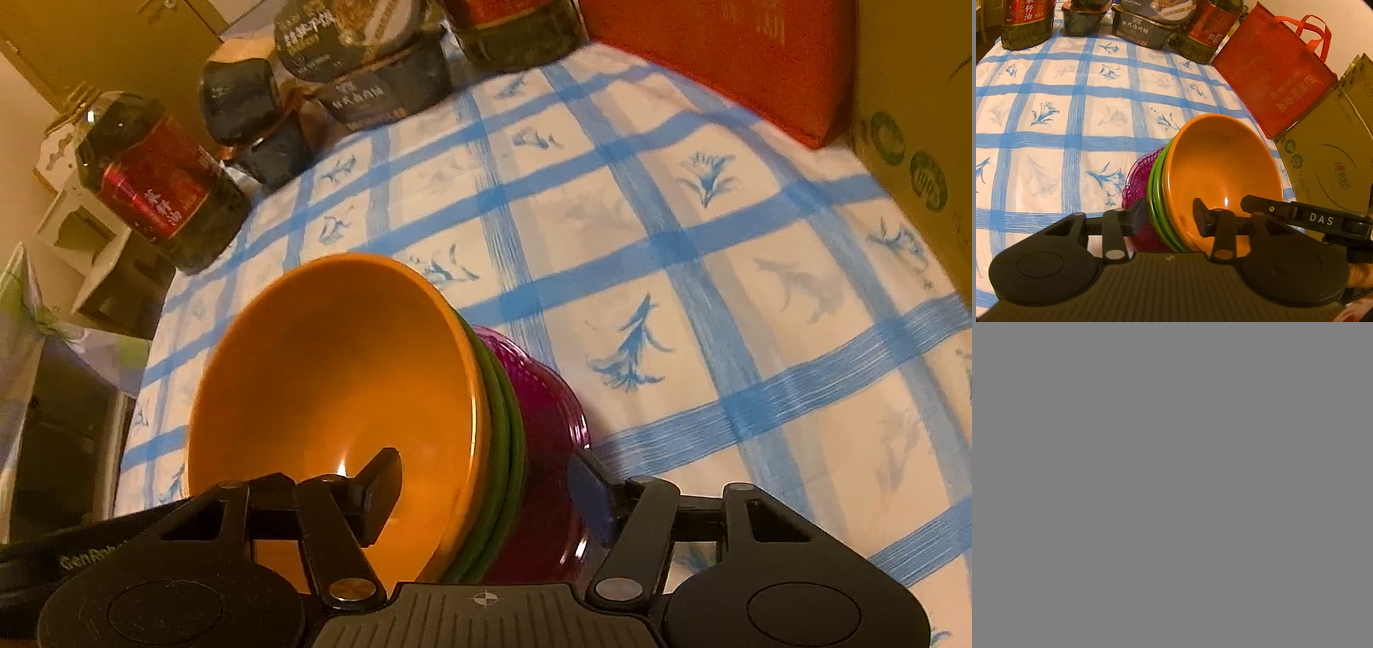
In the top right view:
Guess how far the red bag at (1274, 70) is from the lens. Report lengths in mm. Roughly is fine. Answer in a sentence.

The red bag at (1274, 70) lies at roughly 403 mm from the camera.

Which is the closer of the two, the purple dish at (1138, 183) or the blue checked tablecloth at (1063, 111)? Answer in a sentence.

Between the purple dish at (1138, 183) and the blue checked tablecloth at (1063, 111), the one more in the foreground is the purple dish.

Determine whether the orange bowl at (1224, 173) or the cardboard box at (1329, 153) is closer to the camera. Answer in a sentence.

The orange bowl at (1224, 173) and the cardboard box at (1329, 153) differ in depth, and the closer of them is the orange bowl.

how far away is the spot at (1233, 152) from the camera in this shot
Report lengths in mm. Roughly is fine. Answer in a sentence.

The spot at (1233, 152) has a depth from the camera of 206 mm.

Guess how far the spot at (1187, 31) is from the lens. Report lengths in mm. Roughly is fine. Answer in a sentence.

In camera coordinates, the spot at (1187, 31) has a depth of 458 mm.

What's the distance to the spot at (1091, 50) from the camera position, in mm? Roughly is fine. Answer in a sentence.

The camera sees the spot at (1091, 50) at a depth of 364 mm.

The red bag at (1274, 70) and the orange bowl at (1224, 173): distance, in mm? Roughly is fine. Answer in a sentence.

The distance of the red bag at (1274, 70) from the orange bowl at (1224, 173) is about 385 mm.

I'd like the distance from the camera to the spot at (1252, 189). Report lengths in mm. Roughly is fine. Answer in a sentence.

Looking through the camera, the spot at (1252, 189) is about 204 mm away.

